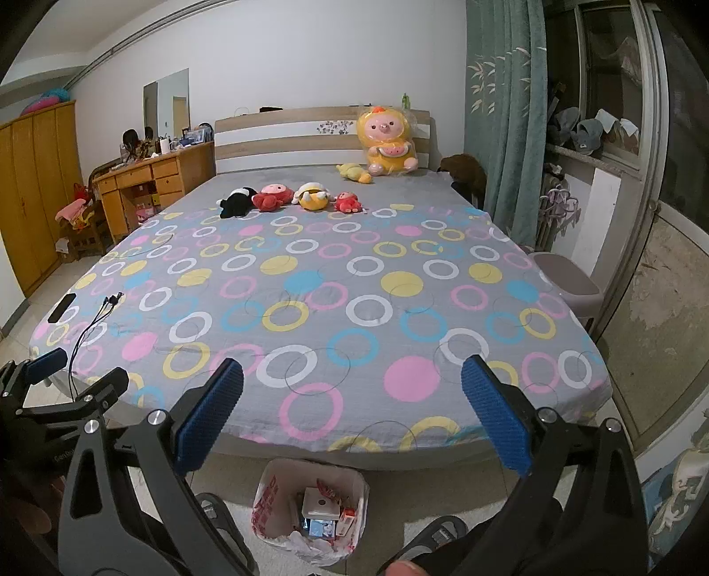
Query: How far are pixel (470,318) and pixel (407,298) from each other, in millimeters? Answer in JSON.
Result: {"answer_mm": 160}
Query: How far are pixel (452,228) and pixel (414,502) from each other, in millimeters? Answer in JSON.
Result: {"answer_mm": 976}
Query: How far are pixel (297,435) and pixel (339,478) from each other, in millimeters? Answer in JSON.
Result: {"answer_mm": 273}
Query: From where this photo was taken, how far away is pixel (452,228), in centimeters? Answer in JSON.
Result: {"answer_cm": 101.8}
